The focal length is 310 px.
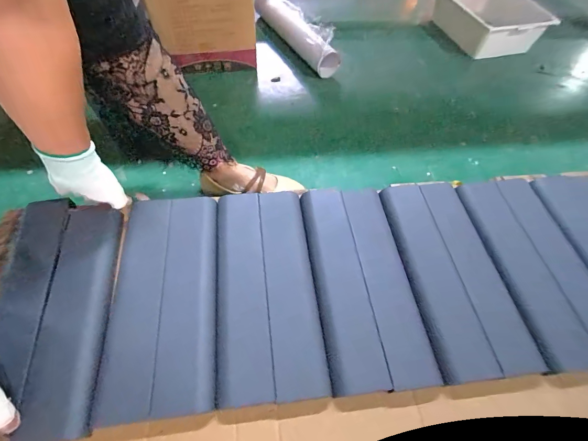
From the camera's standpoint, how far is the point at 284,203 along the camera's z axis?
55.6 cm

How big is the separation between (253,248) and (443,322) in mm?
299

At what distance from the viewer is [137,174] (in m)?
0.749

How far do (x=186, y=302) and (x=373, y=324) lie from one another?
0.265m

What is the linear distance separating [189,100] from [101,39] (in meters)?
0.146

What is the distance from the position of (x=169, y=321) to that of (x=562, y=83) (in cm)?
151.2

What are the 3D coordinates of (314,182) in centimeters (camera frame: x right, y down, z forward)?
(5.1, -9.5, 77.2)

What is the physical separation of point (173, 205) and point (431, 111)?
39.48 inches

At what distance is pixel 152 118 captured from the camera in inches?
20.00

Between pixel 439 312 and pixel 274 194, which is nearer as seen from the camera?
pixel 439 312

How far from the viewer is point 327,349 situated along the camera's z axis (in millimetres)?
426

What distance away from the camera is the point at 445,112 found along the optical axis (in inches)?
43.39

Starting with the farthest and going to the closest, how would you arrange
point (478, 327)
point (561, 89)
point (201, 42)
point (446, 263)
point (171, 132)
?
1. point (561, 89)
2. point (201, 42)
3. point (171, 132)
4. point (446, 263)
5. point (478, 327)

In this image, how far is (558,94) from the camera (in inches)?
46.11

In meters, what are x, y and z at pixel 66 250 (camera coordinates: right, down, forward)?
(-0.354, 0.047, 0.490)

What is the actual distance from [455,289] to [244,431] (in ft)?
1.145

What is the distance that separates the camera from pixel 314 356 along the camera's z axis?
420 millimetres

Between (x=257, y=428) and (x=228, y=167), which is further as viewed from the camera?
(x=228, y=167)

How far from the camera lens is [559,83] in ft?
3.827

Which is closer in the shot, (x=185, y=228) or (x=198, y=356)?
(x=198, y=356)

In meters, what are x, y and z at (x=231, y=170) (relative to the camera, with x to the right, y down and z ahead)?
(-0.130, -0.104, 0.651)

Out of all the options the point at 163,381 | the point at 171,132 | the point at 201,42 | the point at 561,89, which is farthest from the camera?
the point at 561,89

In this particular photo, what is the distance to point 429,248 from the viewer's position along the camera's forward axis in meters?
0.507
